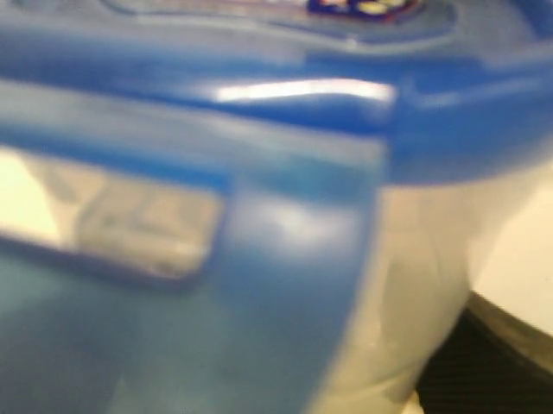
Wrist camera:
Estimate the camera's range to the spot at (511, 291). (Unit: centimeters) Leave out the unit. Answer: 22.3
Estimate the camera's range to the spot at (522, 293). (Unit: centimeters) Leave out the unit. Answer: 22.2
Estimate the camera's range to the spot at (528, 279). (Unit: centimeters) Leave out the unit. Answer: 22.9
